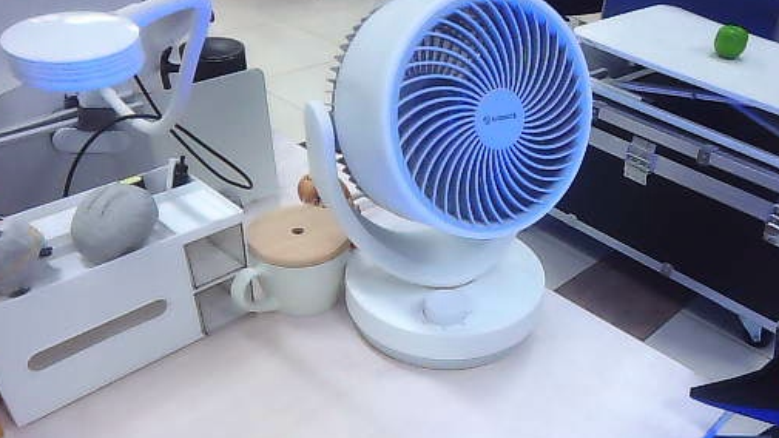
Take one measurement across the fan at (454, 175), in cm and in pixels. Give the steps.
Real size ≈ 23.2 cm
Endpoints: (312, 175), (574, 175)
Size in pixels = 574 - 312 = 262 px
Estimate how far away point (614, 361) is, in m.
0.704
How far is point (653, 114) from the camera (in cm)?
182.7
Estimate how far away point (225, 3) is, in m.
3.849
